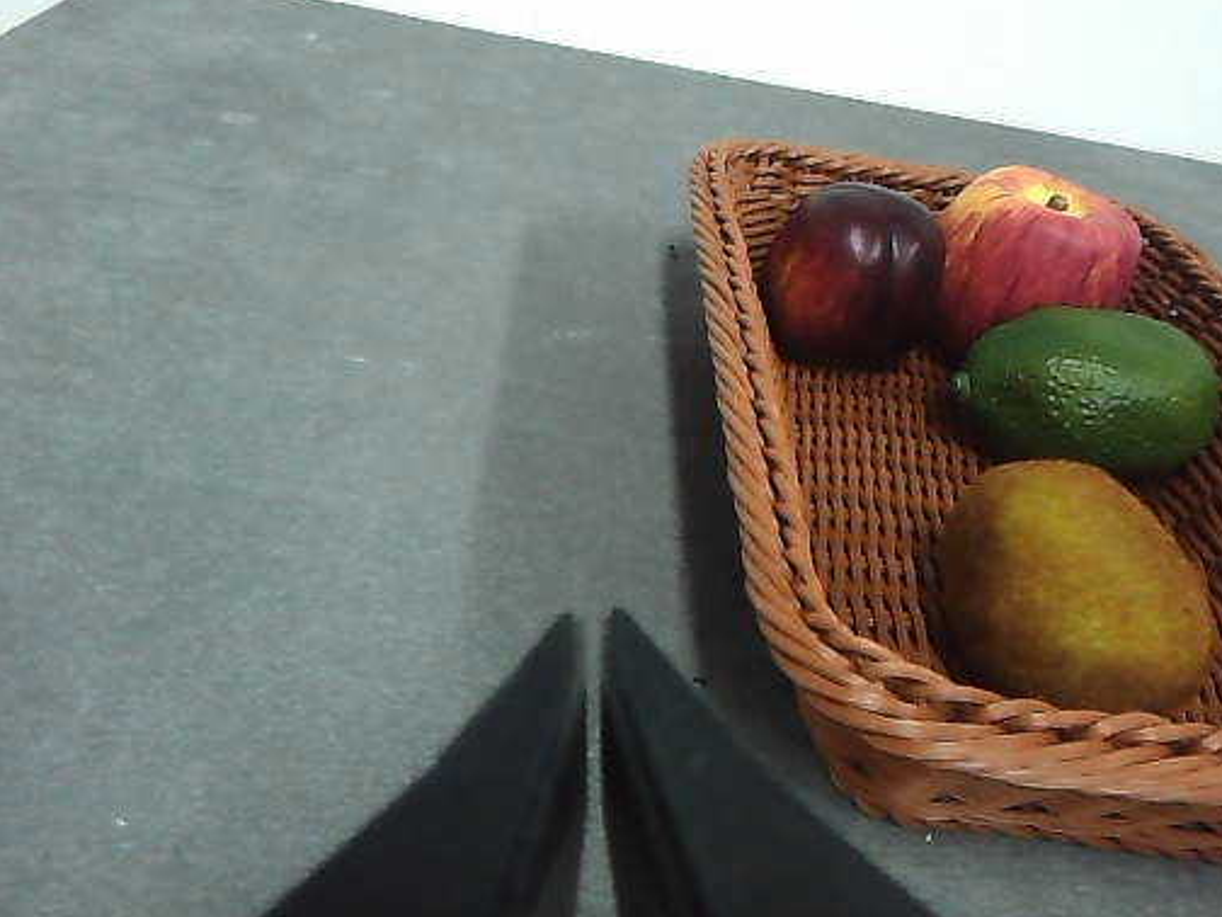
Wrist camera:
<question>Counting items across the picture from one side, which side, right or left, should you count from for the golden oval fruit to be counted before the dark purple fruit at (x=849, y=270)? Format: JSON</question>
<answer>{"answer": "right"}</answer>
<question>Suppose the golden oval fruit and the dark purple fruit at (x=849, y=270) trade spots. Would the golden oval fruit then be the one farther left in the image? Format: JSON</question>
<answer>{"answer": "yes"}</answer>
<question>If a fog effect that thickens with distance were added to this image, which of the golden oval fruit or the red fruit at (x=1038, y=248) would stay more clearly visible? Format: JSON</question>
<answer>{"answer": "the golden oval fruit"}</answer>
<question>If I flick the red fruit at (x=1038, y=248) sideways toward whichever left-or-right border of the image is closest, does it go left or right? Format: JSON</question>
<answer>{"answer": "right"}</answer>
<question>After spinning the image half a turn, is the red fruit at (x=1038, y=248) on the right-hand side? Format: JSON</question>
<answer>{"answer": "no"}</answer>
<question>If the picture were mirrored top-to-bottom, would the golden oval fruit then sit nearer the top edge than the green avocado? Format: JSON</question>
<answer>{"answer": "yes"}</answer>
